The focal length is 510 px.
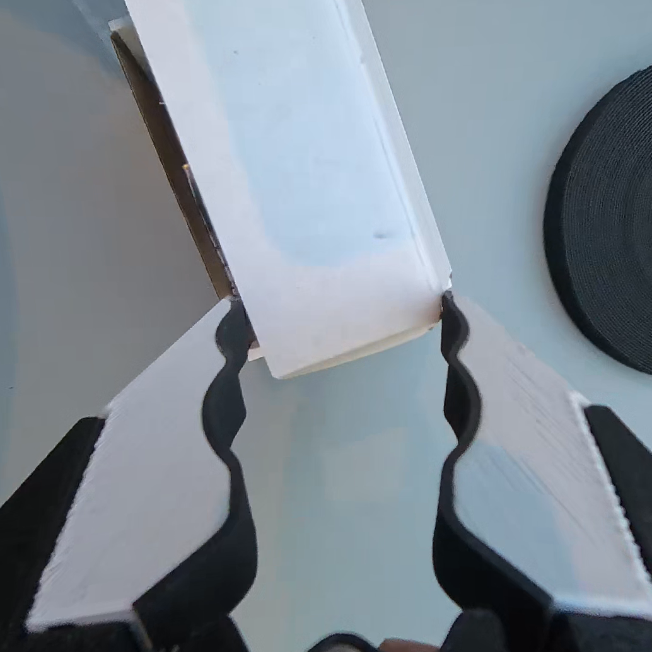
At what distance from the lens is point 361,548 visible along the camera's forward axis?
0.992ft

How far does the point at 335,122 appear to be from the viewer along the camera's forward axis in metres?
0.134

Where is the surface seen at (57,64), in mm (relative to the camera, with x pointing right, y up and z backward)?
(-136, 132, -274)

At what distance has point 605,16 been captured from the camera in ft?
0.944

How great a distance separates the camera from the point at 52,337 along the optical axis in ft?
0.929

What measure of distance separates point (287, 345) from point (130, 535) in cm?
7.6

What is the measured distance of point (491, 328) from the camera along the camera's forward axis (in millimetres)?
117

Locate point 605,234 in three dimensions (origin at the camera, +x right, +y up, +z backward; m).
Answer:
(0.156, 0.049, -0.277)

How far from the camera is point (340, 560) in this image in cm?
30.2

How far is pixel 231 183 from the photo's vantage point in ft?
0.450

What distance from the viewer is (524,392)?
96 millimetres

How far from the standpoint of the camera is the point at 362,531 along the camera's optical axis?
0.990 ft

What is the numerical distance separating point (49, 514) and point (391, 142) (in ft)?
0.370

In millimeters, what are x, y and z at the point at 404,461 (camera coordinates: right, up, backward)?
(48, -83, -300)
